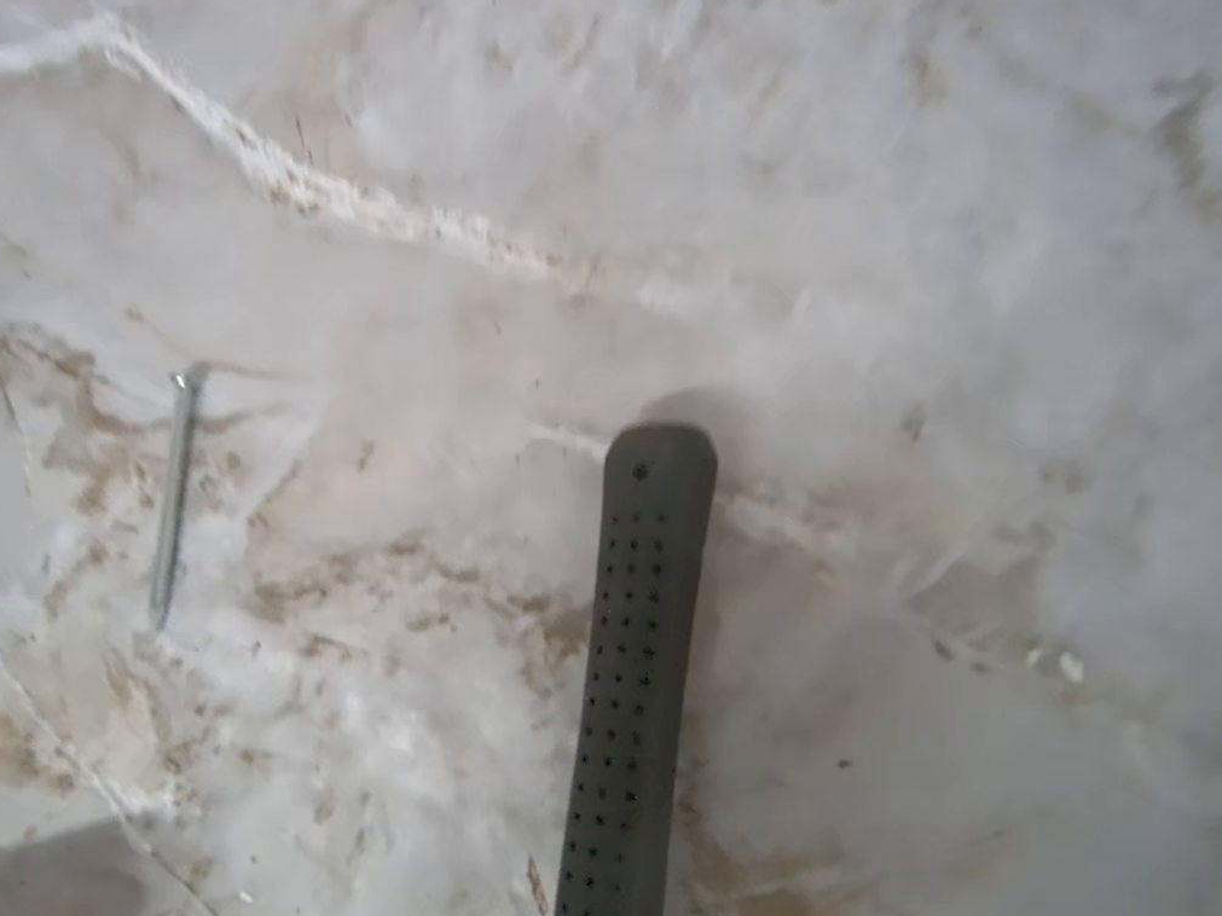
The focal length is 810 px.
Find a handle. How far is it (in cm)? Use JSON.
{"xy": [627, 748], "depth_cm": 13.9}
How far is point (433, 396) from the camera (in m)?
0.185
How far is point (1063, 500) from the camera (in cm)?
14.3
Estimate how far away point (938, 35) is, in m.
0.173
